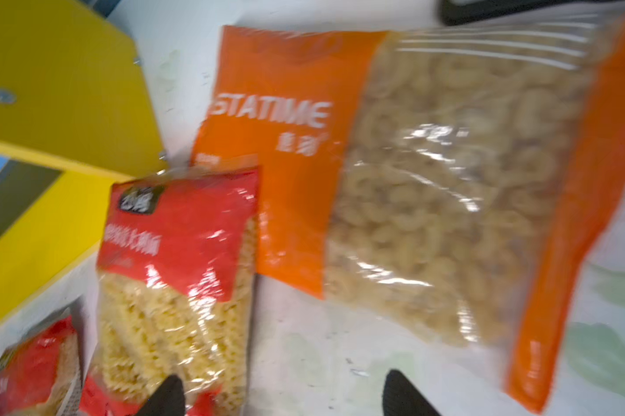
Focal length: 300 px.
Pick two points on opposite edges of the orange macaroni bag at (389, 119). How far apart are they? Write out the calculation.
Physical span ≈ 26.5 cm
Endpoints: (220, 53), (614, 209)
Apparent span = √((614 − 220)² + (209 − 53)²) = 424 px
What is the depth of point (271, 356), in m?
0.239
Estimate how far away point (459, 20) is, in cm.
19.3
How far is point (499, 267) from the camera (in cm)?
15.6
